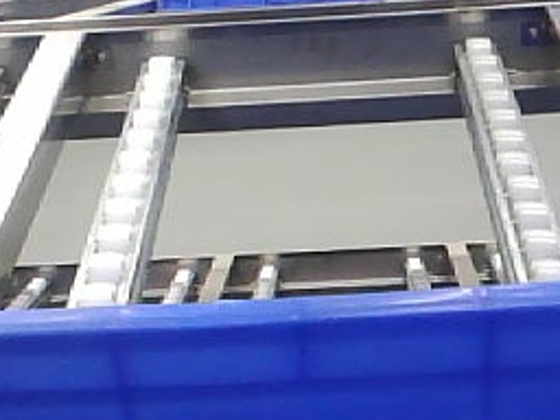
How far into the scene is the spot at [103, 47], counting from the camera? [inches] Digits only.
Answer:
42.4
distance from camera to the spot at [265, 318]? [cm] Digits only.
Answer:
39.6
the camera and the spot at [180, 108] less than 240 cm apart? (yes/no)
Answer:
yes
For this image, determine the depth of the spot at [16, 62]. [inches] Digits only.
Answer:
42.2
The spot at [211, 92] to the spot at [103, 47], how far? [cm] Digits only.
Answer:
11.4
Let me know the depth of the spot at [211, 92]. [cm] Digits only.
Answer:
109.3
